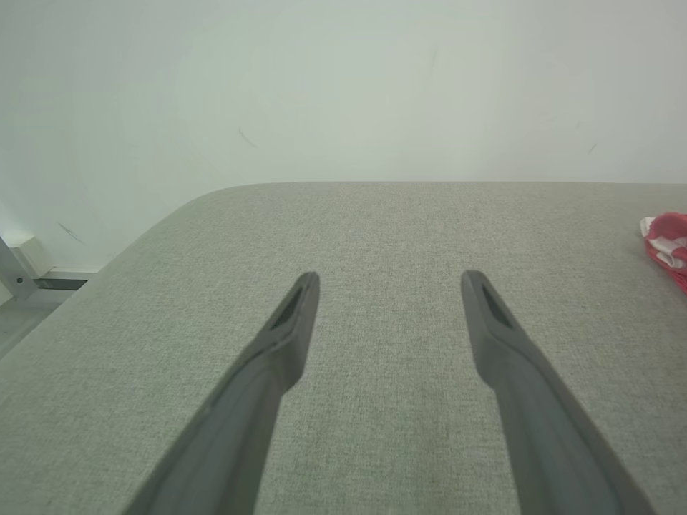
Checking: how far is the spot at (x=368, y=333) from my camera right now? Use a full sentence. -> The spot at (x=368, y=333) has a depth from the camera of 22.5 cm.
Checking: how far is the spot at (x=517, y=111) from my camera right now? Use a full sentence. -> The spot at (x=517, y=111) lies at roughly 53.9 cm from the camera.
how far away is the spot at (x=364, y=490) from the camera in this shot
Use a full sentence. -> In this image, the depth of the spot at (x=364, y=490) is roughly 15.7 cm.
